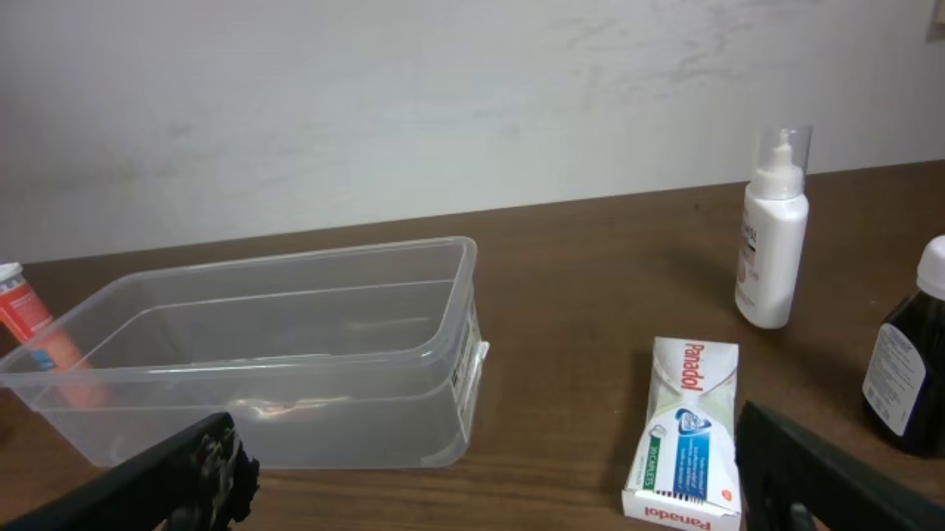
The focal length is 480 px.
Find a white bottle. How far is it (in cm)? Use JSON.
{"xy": [772, 229], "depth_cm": 30.5}
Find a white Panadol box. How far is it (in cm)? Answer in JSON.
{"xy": [684, 428], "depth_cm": 24.7}
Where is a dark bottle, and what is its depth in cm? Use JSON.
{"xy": [908, 368], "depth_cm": 23.1}
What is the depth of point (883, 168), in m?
0.527
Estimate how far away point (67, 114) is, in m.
0.675
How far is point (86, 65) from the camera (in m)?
0.635
